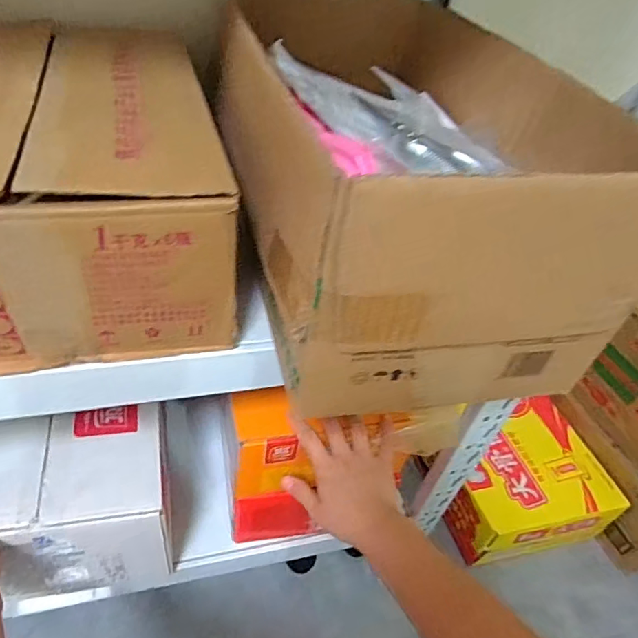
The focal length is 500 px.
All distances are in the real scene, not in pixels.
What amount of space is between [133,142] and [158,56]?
199 mm

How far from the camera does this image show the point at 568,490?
3.241ft

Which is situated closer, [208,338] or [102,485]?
[208,338]

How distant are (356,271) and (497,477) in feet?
2.800

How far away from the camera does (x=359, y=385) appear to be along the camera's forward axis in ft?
1.149

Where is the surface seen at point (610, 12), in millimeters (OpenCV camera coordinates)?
(236, -250, 440)

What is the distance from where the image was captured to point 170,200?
0.301m

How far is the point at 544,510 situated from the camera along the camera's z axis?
37.77 inches

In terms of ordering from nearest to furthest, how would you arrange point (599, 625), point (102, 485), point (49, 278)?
point (49, 278), point (102, 485), point (599, 625)

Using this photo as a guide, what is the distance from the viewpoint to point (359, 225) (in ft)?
0.845

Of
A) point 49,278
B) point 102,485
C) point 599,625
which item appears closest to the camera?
point 49,278

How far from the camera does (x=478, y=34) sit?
55.9cm

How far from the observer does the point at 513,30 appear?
1.792 ft

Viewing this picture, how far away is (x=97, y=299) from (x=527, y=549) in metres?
0.957

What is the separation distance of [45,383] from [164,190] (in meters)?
0.257

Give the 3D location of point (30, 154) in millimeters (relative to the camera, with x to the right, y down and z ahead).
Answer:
(-183, -103, 304)

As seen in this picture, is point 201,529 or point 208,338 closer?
point 208,338

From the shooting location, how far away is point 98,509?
20.39 inches

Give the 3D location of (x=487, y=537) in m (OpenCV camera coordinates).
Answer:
(0.300, 0.397, 0.910)

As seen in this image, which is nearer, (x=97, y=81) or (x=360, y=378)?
(x=360, y=378)

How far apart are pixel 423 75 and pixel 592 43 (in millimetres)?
214

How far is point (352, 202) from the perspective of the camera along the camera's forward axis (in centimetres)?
24.7

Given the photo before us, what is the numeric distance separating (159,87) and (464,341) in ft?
1.085
